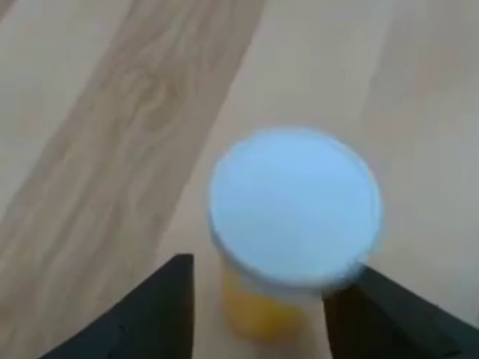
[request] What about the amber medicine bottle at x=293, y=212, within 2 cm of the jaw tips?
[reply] Nope.
